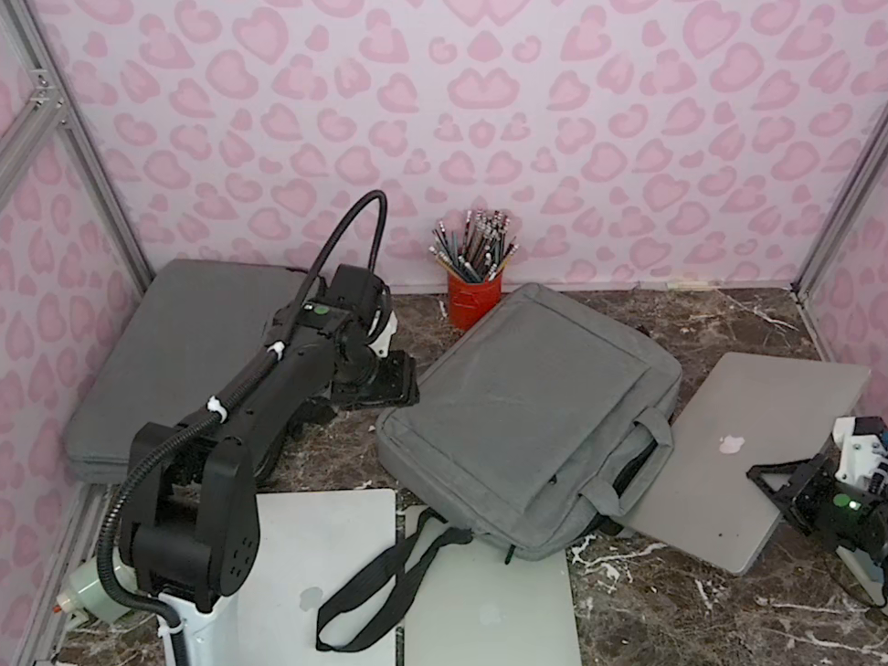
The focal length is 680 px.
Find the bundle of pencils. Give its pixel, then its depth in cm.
(476, 254), 111.3 cm
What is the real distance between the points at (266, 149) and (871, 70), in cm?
88.8
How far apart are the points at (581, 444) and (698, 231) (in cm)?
47.6
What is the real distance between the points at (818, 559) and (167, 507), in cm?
81.7
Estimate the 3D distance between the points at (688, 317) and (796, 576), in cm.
45.9
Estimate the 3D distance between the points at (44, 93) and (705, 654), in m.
1.126
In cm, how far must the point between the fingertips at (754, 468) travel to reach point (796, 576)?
20.0
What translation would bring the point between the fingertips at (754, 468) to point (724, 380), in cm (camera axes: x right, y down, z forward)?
3.6, -9.6, 17.6
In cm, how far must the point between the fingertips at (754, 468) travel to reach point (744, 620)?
20.8
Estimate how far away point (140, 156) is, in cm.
106.6
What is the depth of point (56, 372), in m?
0.994
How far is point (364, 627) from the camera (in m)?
0.822
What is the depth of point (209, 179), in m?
1.091
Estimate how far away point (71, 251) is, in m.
1.037
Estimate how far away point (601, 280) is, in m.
1.266
